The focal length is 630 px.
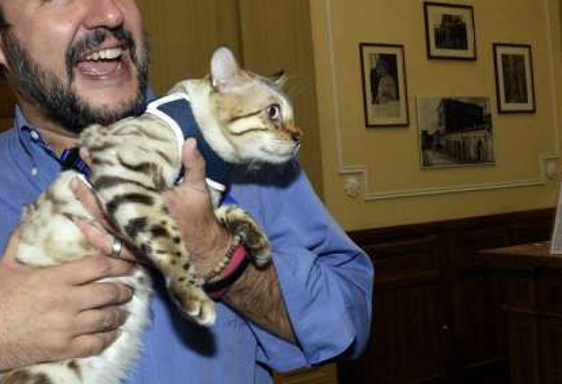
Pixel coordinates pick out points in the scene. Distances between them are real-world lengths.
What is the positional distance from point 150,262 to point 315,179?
113 inches

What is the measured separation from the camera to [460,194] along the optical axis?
4719mm

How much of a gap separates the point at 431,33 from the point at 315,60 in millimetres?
1042

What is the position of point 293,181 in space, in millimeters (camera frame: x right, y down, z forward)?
(24, -21, 1323)

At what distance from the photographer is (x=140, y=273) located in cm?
114

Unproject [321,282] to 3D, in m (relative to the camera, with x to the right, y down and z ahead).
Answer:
(0.07, 0.17, 1.16)

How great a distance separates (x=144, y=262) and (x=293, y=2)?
3.00 metres

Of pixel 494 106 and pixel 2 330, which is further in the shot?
pixel 494 106

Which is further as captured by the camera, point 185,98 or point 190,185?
point 185,98

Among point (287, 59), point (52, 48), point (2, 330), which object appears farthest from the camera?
point (287, 59)

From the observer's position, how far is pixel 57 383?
102 cm

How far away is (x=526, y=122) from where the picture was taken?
16.7 feet

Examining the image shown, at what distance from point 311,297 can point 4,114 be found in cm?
504

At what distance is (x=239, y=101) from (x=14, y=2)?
489mm

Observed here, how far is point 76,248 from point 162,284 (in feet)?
0.60

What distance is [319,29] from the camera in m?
4.07

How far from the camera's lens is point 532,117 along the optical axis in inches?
202

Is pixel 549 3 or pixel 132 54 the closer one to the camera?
pixel 132 54

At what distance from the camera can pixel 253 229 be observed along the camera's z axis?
43.6 inches

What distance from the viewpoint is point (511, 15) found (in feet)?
16.6

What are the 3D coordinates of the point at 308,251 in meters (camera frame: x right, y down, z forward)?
(0.05, 0.12, 1.23)

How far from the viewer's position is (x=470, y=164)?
15.7 feet

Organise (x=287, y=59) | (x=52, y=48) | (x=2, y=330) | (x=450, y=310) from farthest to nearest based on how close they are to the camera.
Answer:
1. (x=450, y=310)
2. (x=287, y=59)
3. (x=52, y=48)
4. (x=2, y=330)
